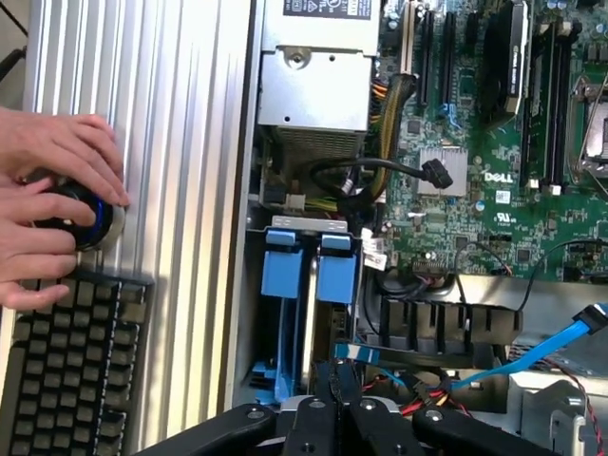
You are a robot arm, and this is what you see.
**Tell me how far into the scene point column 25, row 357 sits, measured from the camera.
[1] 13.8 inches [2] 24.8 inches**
1

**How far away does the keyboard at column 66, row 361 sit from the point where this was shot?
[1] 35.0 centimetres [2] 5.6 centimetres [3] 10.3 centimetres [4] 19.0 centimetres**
1

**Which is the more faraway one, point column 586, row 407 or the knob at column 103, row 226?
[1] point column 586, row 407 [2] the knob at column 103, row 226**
2

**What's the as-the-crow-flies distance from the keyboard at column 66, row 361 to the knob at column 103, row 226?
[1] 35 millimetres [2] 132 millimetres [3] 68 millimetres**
2

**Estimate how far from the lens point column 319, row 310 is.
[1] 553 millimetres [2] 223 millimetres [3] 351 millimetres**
2

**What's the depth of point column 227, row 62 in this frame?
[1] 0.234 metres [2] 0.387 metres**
2

